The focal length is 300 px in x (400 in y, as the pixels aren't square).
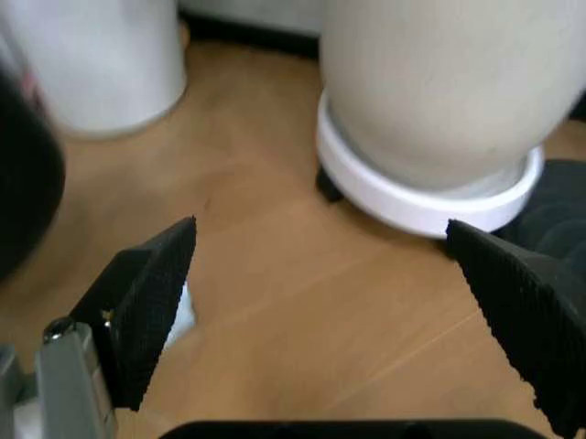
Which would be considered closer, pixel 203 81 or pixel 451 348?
pixel 451 348

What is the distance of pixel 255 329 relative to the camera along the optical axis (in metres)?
0.433

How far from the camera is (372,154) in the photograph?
1.474 feet

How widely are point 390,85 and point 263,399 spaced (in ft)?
1.112

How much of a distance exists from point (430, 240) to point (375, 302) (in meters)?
0.151

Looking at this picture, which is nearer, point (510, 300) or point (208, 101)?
point (510, 300)

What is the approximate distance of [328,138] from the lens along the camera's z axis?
20.18 inches

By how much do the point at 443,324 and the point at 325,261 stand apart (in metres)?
0.190

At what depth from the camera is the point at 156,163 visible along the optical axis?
648 millimetres

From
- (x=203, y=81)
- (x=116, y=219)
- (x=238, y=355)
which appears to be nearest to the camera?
(x=238, y=355)

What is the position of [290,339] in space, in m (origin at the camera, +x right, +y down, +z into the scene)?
(0.001, 0.125, 0.424)

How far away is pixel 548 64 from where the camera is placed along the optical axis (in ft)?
1.036

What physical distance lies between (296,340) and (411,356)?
6.32 inches

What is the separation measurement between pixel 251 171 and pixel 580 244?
0.561m

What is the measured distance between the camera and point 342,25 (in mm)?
397

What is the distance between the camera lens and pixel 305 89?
0.839m

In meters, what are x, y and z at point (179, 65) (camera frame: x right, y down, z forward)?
(-0.286, -0.307, 0.769)

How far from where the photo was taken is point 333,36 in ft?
1.388

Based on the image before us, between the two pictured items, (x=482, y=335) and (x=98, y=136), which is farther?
(x=98, y=136)

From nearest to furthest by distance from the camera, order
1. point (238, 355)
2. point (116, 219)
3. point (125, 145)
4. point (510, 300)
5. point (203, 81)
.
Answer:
point (510, 300) < point (238, 355) < point (116, 219) < point (125, 145) < point (203, 81)

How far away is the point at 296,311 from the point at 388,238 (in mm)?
199

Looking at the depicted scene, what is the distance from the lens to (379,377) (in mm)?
394

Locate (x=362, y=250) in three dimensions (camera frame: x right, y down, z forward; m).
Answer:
(0.124, 0.036, 0.512)
